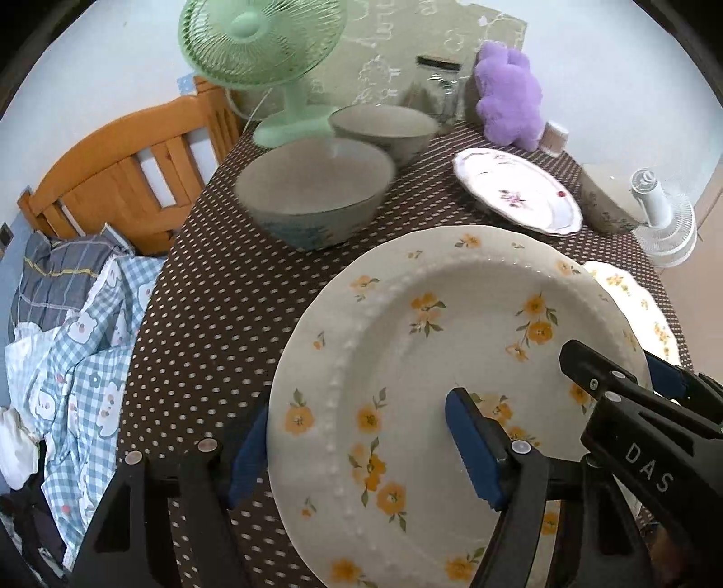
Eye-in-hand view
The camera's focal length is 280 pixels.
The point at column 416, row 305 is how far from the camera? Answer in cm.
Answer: About 12.8 cm
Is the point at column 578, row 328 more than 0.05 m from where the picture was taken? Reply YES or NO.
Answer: YES
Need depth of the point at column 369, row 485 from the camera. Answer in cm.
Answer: About 9.5 cm
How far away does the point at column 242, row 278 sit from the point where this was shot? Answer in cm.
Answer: About 22.4 cm
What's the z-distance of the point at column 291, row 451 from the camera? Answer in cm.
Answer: About 8.7 cm
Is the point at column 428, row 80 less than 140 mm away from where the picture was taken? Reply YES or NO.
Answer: NO
